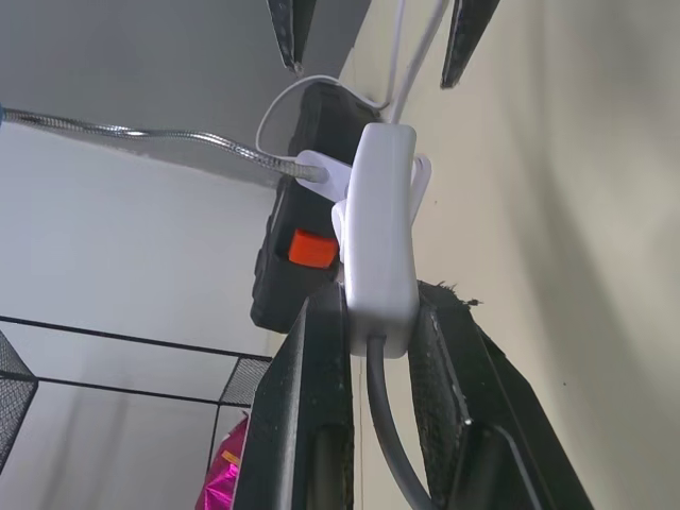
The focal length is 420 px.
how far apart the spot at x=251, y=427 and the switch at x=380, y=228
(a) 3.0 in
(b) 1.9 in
(b)
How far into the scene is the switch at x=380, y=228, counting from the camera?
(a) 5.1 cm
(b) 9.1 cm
(b)
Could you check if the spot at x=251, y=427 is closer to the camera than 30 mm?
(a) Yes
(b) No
(b)
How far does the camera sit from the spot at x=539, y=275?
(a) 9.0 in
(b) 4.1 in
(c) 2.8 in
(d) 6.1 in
(d)
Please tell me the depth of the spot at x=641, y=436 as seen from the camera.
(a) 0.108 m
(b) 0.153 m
(a)
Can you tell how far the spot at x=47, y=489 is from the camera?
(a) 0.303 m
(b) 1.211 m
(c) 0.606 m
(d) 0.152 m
(c)
